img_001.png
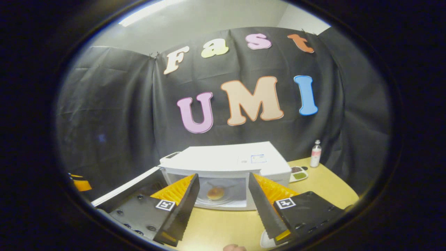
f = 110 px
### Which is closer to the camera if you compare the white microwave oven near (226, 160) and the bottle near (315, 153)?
white microwave oven

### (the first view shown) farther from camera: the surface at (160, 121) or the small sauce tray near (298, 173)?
surface at (160, 121)

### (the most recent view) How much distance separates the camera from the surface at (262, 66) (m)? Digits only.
0.630

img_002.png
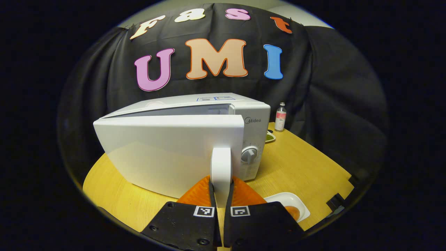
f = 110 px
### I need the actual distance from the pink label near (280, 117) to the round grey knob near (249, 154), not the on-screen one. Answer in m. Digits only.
0.467

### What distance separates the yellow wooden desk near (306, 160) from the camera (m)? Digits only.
0.353

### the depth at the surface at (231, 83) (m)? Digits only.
0.602

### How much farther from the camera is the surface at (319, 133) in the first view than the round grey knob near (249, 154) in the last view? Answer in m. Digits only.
0.372

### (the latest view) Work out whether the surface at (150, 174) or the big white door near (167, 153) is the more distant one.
surface at (150, 174)

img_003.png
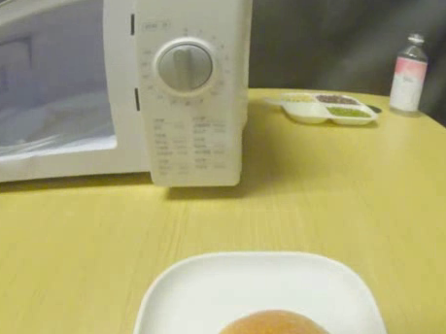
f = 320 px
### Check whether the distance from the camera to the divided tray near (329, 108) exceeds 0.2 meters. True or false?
true

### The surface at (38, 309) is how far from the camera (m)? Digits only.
0.180

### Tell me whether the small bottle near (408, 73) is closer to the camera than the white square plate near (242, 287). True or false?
false

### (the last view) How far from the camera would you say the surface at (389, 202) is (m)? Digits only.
0.273

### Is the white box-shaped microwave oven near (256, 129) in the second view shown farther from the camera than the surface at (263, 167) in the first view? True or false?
false

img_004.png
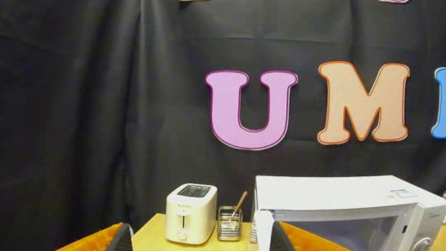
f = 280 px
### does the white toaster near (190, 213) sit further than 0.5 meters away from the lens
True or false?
true

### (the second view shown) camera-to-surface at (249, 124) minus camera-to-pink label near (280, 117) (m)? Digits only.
-0.375

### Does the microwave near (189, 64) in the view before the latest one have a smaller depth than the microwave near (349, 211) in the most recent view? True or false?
true

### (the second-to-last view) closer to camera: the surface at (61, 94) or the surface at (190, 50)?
surface at (190, 50)

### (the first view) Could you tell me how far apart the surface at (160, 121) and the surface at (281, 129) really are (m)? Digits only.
0.930

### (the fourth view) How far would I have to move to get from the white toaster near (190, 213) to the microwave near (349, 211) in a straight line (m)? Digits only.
0.403

